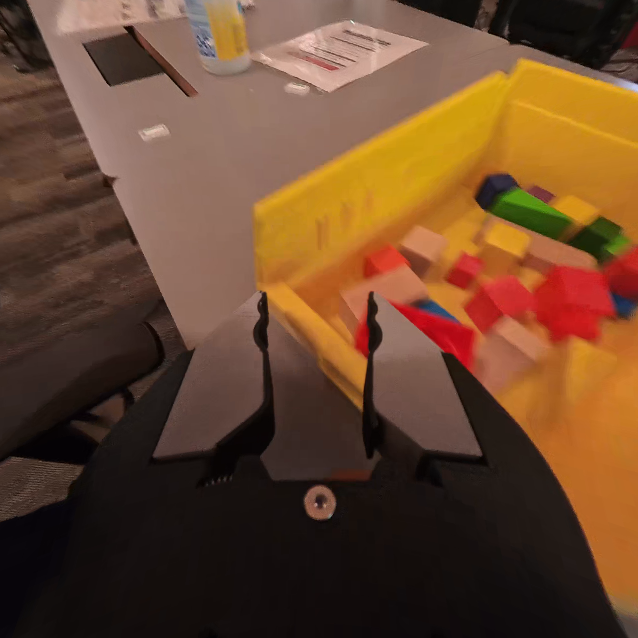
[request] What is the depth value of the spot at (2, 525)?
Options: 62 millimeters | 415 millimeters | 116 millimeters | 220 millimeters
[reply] 220 millimeters
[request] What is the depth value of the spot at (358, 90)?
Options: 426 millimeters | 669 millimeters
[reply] 426 millimeters
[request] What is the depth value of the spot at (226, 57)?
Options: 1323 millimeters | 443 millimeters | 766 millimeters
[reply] 443 millimeters
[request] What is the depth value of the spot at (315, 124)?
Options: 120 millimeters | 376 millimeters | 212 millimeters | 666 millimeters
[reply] 376 millimeters
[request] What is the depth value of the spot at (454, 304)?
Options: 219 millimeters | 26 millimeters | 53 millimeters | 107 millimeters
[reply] 219 millimeters
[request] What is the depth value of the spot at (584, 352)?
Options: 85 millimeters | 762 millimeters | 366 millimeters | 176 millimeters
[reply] 176 millimeters
